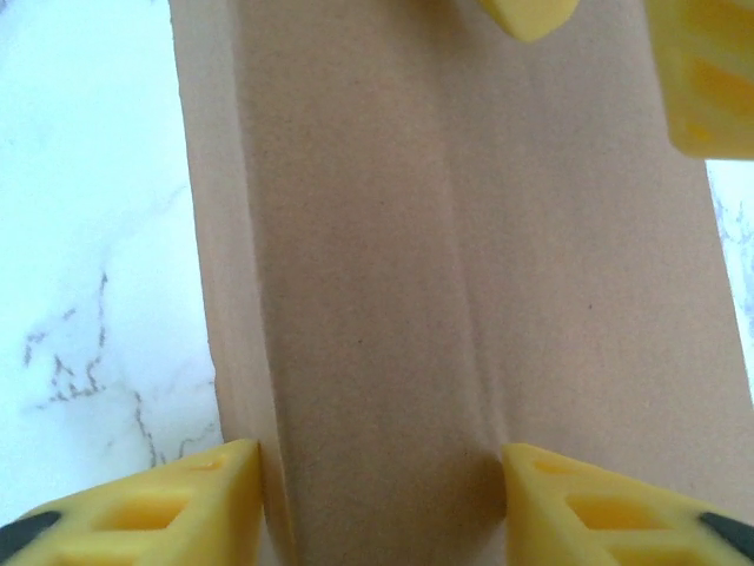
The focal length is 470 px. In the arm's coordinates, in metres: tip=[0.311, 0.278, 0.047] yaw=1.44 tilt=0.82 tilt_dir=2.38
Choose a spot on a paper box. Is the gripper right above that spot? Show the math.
Paper box: at (471, 236)
Going straight down, the gripper lands at: (379, 466)
Offset right in the picture ≈ 0.015 m
Offset up in the picture ≈ 0.047 m
Picture right, in the arm's axes = (cos(yaw), sin(yaw)) = (cos(1.44), sin(1.44)) = (0.130, 0.991)
Picture up, in the arm's axes = (-sin(yaw), cos(yaw)) = (-0.991, 0.130)
Move = offset right × picture right + offset up × picture up = 0.015 × (0.130, 0.991) + 0.047 × (-0.991, 0.130) = (-0.045, 0.021) m
New position = tip + move = (0.311, 0.278) + (-0.045, 0.021) = (0.266, 0.299) m
Length of the move = √((-0.045)² + 0.021²) = 0.050 m
Lined up (within 0.02 m)? 0.050 ≥ 0.02, so no
